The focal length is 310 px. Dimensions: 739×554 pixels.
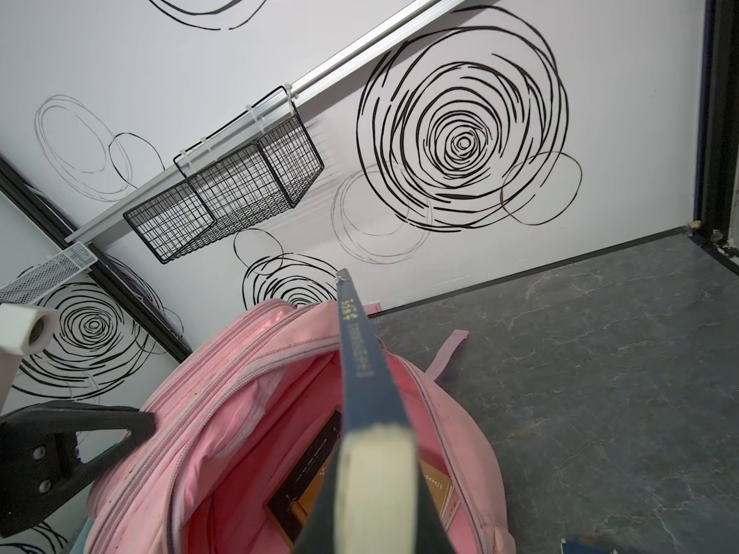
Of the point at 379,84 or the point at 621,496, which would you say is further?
the point at 379,84

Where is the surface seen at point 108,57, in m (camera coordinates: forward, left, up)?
(0.526, 0.443, 0.349)

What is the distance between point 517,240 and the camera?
567 millimetres

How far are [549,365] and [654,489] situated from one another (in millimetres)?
149

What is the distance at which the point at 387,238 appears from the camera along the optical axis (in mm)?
625

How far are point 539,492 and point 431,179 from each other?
0.437m

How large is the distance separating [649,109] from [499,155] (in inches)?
7.81

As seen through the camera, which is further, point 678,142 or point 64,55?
point 64,55

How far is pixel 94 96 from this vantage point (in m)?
0.568

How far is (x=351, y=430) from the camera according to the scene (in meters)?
0.058

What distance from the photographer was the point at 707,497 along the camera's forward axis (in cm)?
25.6

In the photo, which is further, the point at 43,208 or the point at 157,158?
the point at 43,208

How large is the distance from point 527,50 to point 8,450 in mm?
635

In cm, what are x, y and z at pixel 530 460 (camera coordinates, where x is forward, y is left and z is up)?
(33.5, -17.4, -18.6)

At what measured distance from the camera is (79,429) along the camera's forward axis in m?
0.219

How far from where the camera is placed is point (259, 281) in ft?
2.489

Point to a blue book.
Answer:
(359, 364)

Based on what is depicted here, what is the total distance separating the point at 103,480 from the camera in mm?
226
